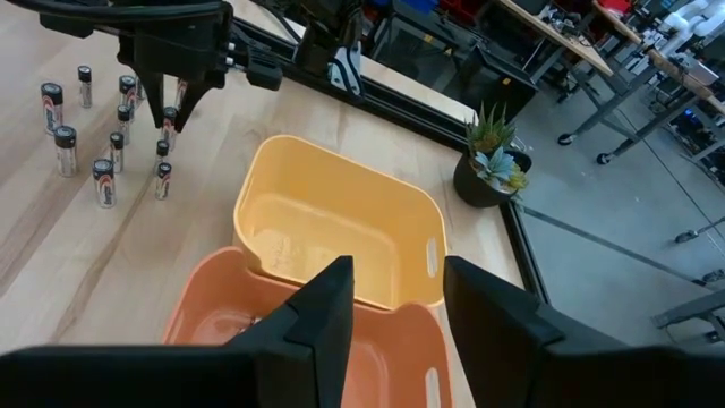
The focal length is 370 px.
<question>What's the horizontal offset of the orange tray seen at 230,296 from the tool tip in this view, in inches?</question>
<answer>4.5 in to the left</answer>
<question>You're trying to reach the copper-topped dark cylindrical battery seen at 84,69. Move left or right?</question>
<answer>left</answer>
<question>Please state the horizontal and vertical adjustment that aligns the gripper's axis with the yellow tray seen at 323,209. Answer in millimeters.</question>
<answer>57 mm to the left; 92 mm down</answer>
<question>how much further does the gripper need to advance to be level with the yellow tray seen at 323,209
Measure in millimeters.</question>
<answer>291 mm</answer>
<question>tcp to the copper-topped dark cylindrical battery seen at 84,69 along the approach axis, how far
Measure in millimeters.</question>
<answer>257 mm</answer>
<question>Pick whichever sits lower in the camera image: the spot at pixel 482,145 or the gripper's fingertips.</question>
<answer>the gripper's fingertips</answer>
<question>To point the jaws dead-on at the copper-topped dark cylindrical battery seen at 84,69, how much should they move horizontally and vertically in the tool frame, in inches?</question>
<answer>10.5 in to the left; 2.2 in up</answer>
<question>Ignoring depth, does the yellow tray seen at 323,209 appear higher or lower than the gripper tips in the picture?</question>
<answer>higher</answer>
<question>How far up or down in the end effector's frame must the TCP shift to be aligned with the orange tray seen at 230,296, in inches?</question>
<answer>4.3 in down</answer>
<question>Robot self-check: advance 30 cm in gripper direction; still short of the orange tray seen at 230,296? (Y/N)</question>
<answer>N</answer>
